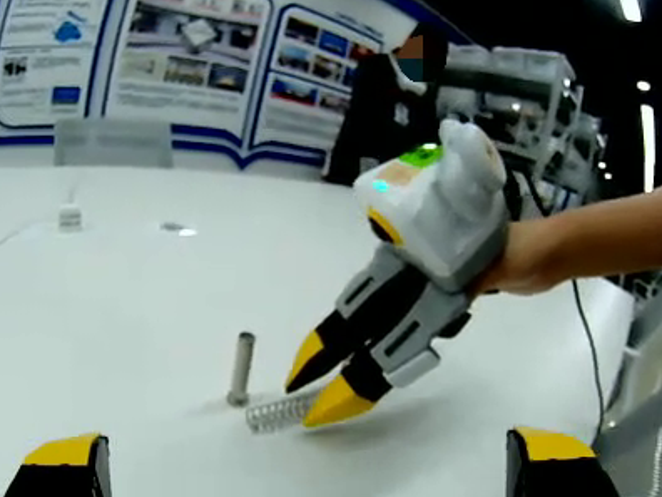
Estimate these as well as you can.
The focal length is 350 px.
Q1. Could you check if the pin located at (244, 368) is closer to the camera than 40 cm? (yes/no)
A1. yes

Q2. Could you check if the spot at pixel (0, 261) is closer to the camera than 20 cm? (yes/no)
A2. no

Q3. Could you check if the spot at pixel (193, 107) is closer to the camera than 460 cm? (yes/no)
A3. yes

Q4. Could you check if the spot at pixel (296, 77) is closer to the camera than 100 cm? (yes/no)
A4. no

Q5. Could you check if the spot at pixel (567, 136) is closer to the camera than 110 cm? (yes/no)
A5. no

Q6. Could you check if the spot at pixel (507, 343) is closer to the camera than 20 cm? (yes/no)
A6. no

